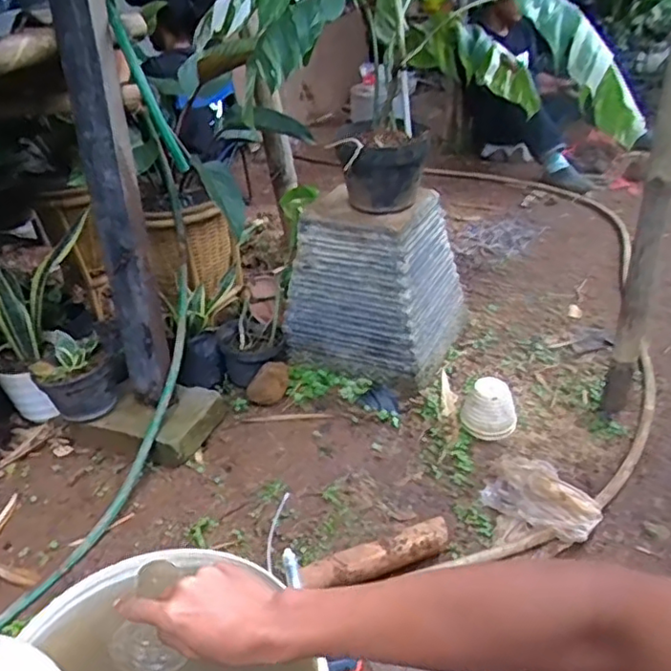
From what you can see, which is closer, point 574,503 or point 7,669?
point 7,669

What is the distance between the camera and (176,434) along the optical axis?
1.37 m

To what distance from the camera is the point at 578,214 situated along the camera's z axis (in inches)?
106.45

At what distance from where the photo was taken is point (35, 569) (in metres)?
1.15

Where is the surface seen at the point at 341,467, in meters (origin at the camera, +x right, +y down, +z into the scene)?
(0.014, 0.297, 1.390)

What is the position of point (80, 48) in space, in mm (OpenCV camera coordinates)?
(-452, -510, 1106)

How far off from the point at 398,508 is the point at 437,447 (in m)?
0.21

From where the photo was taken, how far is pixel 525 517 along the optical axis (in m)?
1.20

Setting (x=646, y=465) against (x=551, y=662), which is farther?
(x=646, y=465)

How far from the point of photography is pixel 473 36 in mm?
1317

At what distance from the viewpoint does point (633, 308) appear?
4.335 ft

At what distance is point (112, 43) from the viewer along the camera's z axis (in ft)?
3.71

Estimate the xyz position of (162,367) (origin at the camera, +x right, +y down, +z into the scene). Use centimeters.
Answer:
(-39.7, 7.4, 142.6)

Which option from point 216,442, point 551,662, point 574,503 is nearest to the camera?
point 551,662

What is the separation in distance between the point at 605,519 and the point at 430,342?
608 mm

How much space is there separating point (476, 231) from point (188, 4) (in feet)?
4.66

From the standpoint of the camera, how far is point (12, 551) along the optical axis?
3.887 feet

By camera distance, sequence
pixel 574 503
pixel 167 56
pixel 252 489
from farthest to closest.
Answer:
pixel 167 56 > pixel 252 489 > pixel 574 503

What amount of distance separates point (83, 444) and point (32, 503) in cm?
20.1

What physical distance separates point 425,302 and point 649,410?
22.36 inches

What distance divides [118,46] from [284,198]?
69.9 cm

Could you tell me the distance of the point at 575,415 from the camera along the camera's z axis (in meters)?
1.48
